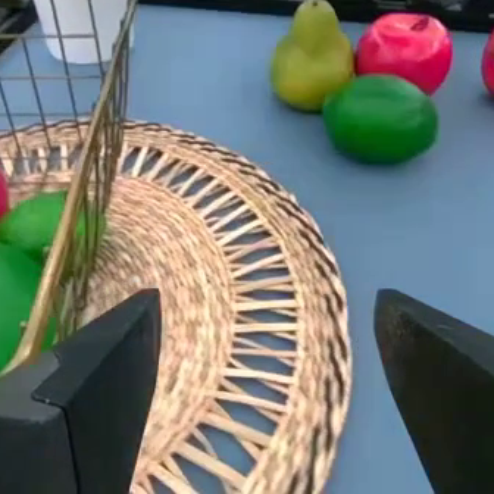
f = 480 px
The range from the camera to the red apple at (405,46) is 39.2 centimetres.
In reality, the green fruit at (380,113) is 8.3 centimetres wide.
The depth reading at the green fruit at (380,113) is 34.8 centimetres.
